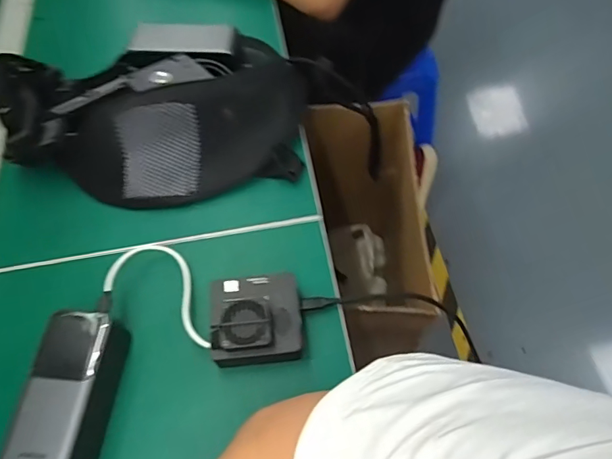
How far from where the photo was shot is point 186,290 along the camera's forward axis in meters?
0.425

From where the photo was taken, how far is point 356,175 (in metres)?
1.006

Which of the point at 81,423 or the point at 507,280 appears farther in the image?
the point at 507,280

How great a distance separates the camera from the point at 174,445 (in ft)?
1.292

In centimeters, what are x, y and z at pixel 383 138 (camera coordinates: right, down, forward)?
(14.2, -16.6, 83.5)

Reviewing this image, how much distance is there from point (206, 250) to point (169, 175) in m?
0.099

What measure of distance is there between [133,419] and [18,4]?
61.6 centimetres

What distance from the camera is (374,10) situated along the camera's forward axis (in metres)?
0.816

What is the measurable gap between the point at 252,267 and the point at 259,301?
69 mm

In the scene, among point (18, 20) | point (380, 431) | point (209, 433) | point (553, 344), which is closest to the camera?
point (380, 431)

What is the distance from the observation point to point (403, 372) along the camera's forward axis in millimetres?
272

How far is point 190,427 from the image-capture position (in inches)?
15.74

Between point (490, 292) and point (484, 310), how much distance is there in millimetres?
70

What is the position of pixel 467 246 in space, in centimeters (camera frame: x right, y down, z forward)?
(58.3, 6.3, 165.9)

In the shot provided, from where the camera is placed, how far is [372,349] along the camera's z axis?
71.1 centimetres

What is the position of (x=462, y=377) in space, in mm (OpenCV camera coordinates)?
(83, 78, 243)

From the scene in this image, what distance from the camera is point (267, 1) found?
657 mm

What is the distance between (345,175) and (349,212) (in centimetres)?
11.3

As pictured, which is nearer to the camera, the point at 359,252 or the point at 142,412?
the point at 142,412

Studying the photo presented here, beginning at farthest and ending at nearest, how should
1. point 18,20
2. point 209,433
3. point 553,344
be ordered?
point 553,344 > point 18,20 > point 209,433

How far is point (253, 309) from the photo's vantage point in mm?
386

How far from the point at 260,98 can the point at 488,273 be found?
1.323 metres

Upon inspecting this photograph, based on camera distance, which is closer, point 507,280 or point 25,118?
point 25,118
